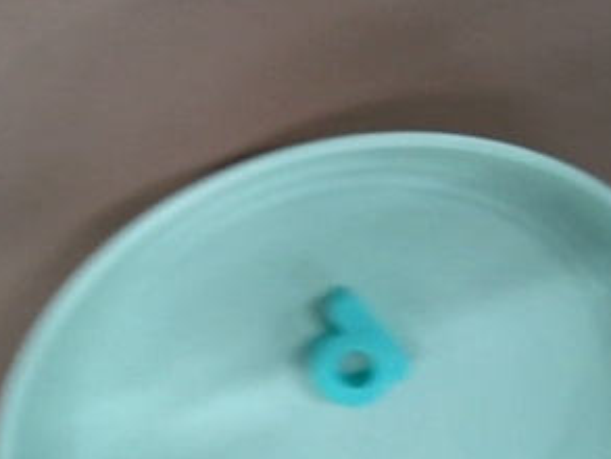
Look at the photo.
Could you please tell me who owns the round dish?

I'm afraid I can't tell who owns it from the photo.

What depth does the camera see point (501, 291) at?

Estimated at 22.0 centimeters.

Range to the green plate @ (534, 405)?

Roughly 23.6 centimeters from the viewpoint.

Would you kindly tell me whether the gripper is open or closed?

I'm sorry, but the gripper can't be seen in this photo, so I can't tell whether it is open or closed.

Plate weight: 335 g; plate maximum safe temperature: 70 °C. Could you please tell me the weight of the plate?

The plate weighs 335 g.

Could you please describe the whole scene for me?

A pale green, round plate rests on a plain brown surface and is partly cut off by the edges of the photo. A small turquoise piece shaped like a letter lies on it. The picture is slightly blurry.

